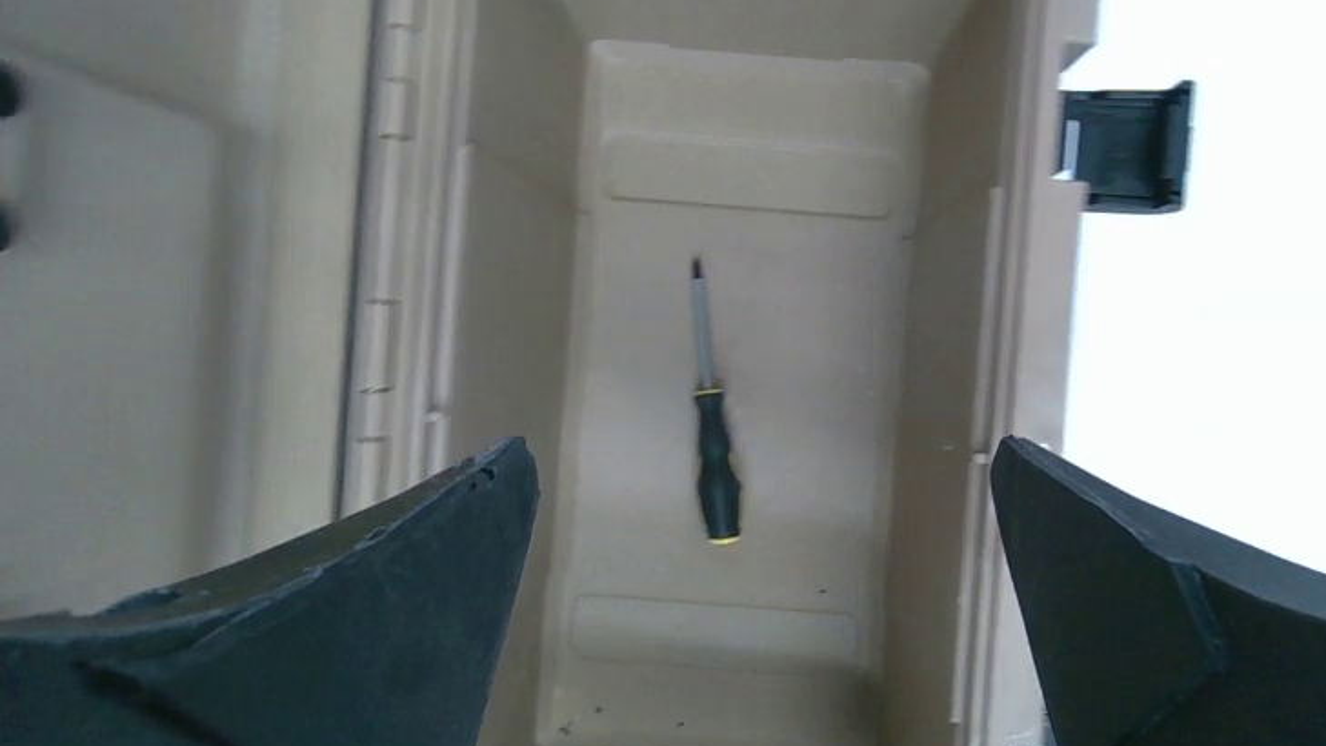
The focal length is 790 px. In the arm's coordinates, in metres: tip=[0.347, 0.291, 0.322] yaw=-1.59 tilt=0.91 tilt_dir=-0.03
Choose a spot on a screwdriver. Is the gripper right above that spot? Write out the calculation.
Screwdriver: pixel (715, 448)
Where the gripper would land: (766, 401)
Error right in the picture: about -0.029 m
Error up in the picture: about -0.026 m
Picture right, in the arm's axes = (cos(yaw), sin(yaw)) = (cos(-1.59), sin(-1.59)) = (-0.019, -1.000)
Picture up, in the arm's axes = (-sin(yaw), cos(yaw)) = (1.000, -0.019)
Move = error right * picture right + error up * picture up = -0.029 * (-0.019, -1.000) + (-0.026) * (1.000, -0.019) = (-0.025, 0.029) m
New position = tip + move = (0.347, 0.291) + (-0.025, 0.029) = (0.322, 0.320) m
Length of the move = sqrt((-0.025)^2 + 0.029^2) = 0.038 m
Lined up (within 0.02 m)? 0.038 >= 0.02, so no
